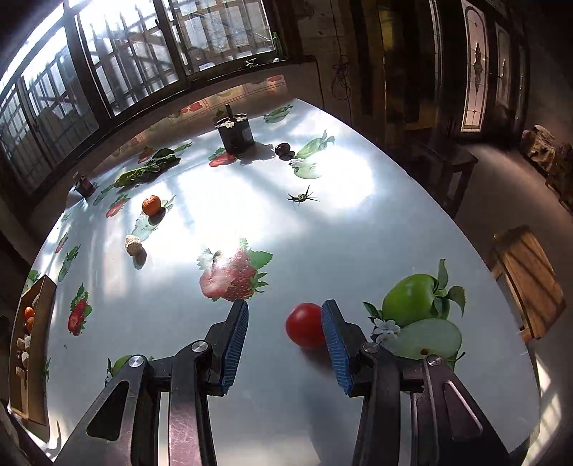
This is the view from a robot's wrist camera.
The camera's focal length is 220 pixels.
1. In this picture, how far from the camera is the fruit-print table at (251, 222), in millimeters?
The depth is 239 mm.
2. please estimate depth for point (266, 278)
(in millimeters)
Approximately 190 mm.
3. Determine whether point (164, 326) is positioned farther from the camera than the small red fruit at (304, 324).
Yes.
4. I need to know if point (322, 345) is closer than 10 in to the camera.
Yes.
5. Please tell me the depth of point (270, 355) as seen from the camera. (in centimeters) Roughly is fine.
Point (270, 355) sits about 15 cm away.
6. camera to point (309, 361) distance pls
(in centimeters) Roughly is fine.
14 cm from the camera.
